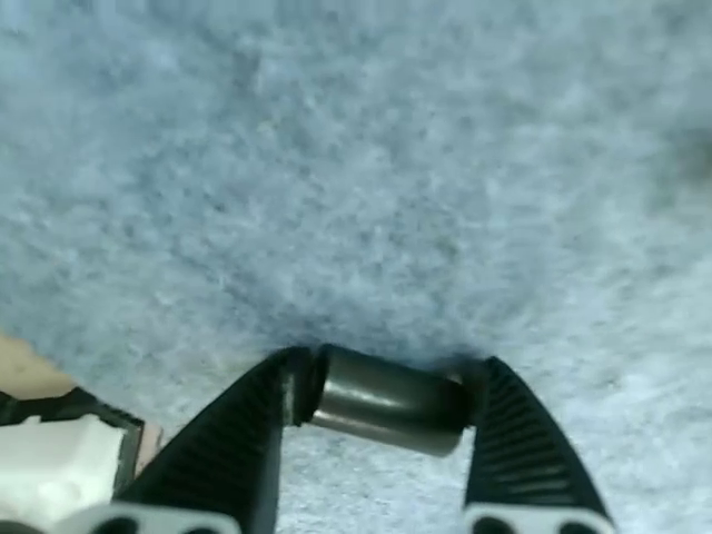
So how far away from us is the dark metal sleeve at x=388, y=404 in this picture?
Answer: 113 mm
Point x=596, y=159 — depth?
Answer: 83 mm
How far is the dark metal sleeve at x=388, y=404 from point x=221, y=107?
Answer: 72 mm
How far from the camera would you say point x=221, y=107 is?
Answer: 76 mm
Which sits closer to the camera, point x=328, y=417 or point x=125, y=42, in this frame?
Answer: Point x=125, y=42
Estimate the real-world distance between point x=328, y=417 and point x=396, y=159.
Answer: 57 mm
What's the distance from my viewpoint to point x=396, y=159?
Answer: 82 mm
